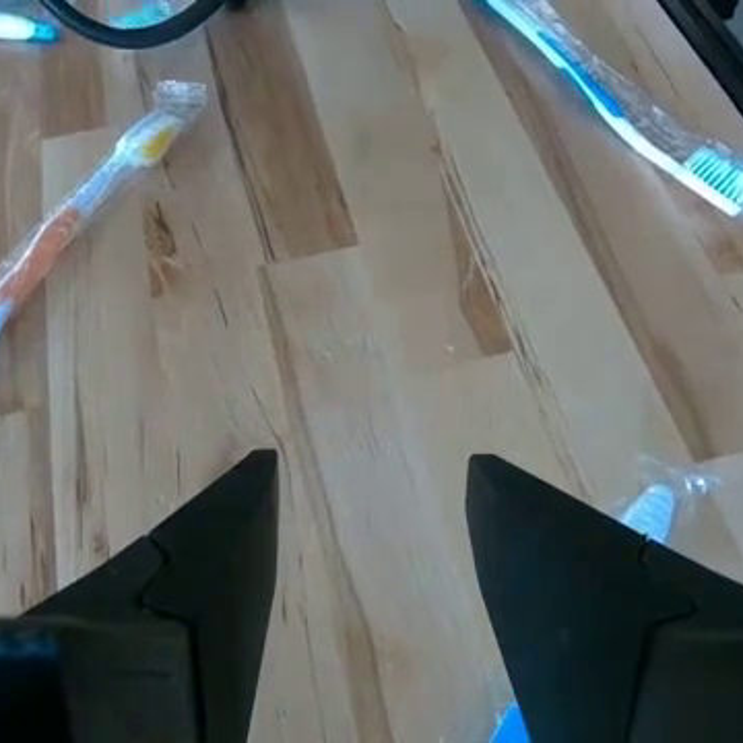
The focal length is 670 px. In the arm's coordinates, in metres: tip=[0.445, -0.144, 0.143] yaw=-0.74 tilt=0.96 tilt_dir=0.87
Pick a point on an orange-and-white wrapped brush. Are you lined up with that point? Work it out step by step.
Orange-and-white wrapped brush: pixel (9, 292)
Where the gripper would land if lowered vertically: (368, 657)
Offset right in the image: about -0.139 m
Offset up in the image: about 0.137 m
Image right, in the arm's axes = (cos(yaw), sin(yaw)) = (cos(-0.74), sin(-0.74)) = (0.738, -0.674)
Image up, in the arm's axes = (-sin(yaw), cos(yaw)) = (0.674, 0.738)
Move = offset right * image right + offset up * image up = -0.139 * (0.738, -0.674) + 0.137 * (0.674, 0.738) = (-0.010, 0.195) m
Goal = tip + move = (0.445, -0.144) + (-0.010, 0.195) = (0.435, 0.051) m
Distance to move = sqrt((-0.010)^2 + 0.195^2) = 0.195 m
Lined up (within 0.02 m)? 0.195 >= 0.02, so no
